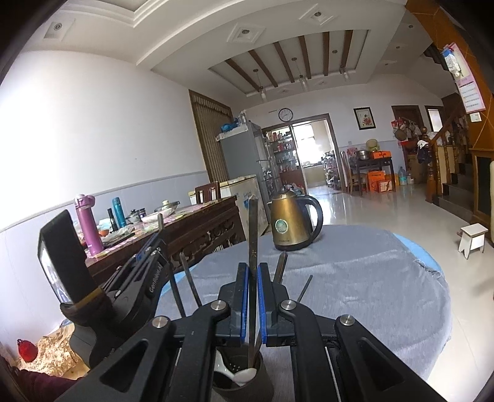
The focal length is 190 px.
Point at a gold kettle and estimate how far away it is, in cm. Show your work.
Pixel: (292, 229)
Endpoints: (293, 191), (300, 248)
Size in the image = sqrt((300 - 293)^2 + (248 - 191)^2) = 57 px
Real size: about 20.7 cm
Distance from the camera = focal length * real size / size in the image = 190 * 20.7 / 57 = 69.0 cm
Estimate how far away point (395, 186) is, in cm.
342.7
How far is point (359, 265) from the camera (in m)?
0.451
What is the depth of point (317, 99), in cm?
377.4
